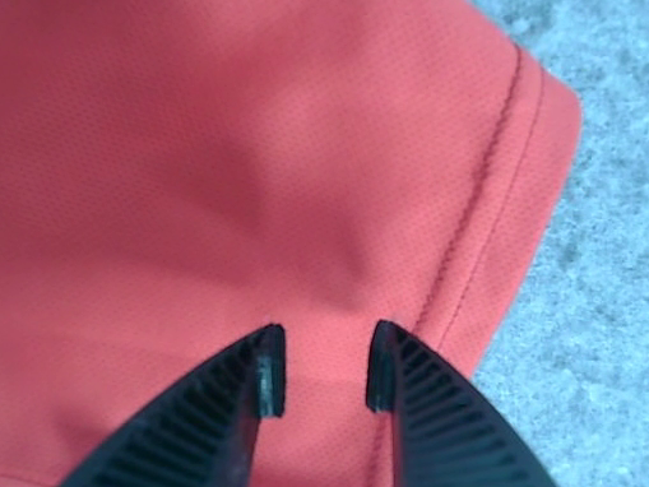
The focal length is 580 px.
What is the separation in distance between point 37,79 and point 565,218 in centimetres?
13.9

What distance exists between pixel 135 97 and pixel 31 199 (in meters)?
0.04

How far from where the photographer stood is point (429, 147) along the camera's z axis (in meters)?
0.14

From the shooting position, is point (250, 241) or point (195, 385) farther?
point (250, 241)

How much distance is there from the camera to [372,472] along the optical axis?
153mm

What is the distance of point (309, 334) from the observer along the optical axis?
150mm

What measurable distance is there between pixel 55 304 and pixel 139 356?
0.082 ft

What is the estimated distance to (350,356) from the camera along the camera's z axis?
151mm

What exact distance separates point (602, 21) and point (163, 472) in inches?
5.64

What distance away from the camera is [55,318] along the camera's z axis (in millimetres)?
152

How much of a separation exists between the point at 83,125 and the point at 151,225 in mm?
29

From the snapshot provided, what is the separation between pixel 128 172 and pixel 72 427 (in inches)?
2.75

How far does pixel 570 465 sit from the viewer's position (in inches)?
6.52

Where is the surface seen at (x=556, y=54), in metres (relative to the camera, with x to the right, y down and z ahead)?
(0.060, -0.049, 0.147)

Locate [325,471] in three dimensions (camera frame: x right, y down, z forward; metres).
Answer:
(0.000, 0.060, 0.155)

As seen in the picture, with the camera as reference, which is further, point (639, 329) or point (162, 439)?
point (639, 329)

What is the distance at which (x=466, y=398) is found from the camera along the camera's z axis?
3.90 inches

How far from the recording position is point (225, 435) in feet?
0.31

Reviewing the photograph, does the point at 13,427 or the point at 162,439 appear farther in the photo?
the point at 13,427

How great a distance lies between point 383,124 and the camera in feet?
0.45

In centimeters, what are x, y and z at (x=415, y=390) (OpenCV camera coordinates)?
(1.6, 2.6, 10.2)
